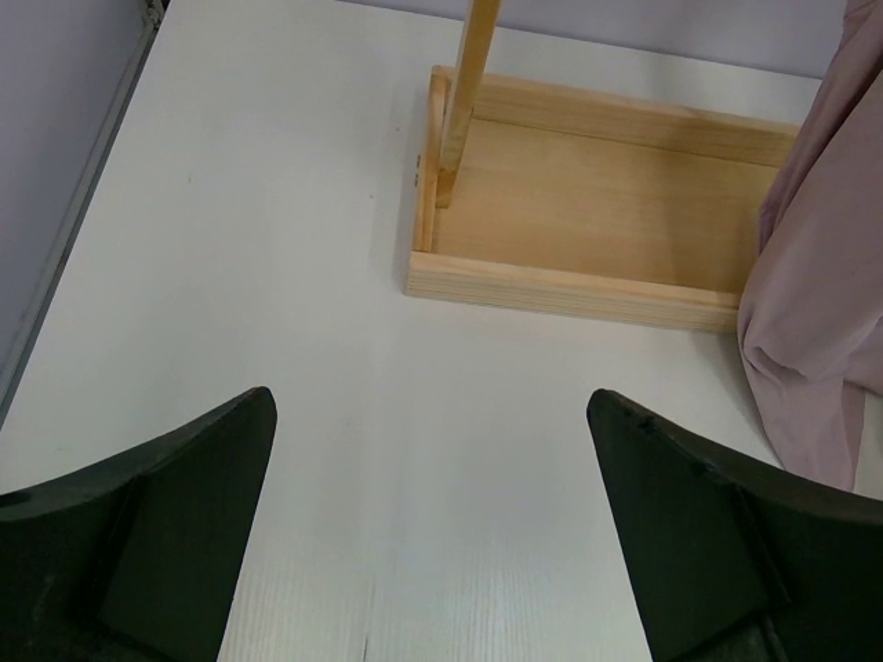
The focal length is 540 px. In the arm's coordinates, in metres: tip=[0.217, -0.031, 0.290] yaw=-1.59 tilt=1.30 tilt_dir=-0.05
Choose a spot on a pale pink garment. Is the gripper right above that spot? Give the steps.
Pale pink garment: pixel (810, 313)
Spot straight below the gripper: (389, 519)
Error right in the image ≈ 0.300 m
Error up in the image ≈ 0.140 m
Image right, in the arm's axes = (cos(yaw), sin(yaw)) = (cos(-1.59), sin(-1.59)) = (-0.019, -1.000)
Image up, in the arm's axes = (-sin(yaw), cos(yaw)) = (1.000, -0.019)
Move = error right × image right + error up × image up = 0.300 × (-0.019, -1.000) + 0.140 × (1.000, -0.019) = (0.134, -0.303) m
Target = tip + move = (0.217, -0.031) + (0.134, -0.303) = (0.351, -0.334) m
Length of the move = √(0.134² + (-0.303)²) = 0.331 m
Lined up (within 0.02 m)? 0.331 ≥ 0.02, so no
